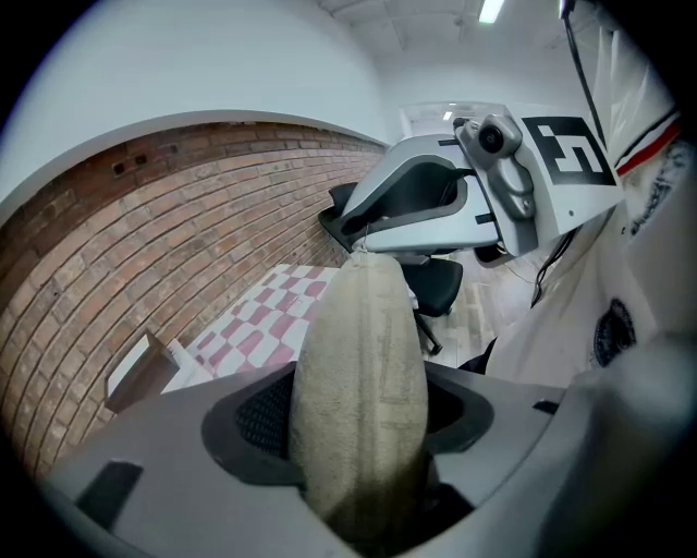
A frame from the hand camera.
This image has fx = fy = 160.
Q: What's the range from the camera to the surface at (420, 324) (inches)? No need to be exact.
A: Approx. 41 inches
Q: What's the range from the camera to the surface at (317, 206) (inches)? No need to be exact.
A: Approx. 41 inches
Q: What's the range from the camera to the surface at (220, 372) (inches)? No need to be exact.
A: Approx. 14 inches
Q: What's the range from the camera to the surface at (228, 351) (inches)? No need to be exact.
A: Approx. 16 inches
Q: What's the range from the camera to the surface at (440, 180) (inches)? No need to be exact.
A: Approx. 4 inches
